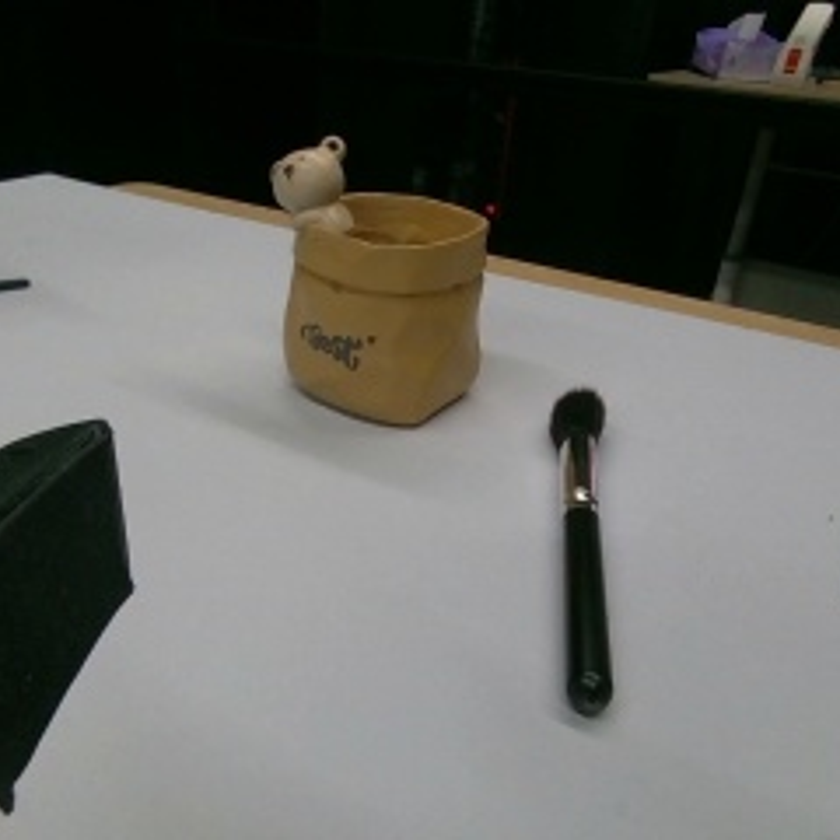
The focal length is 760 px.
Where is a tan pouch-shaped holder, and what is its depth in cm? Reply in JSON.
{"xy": [386, 278], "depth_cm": 28.0}
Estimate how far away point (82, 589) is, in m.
0.08
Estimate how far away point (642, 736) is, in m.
0.18
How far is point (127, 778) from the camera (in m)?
0.17
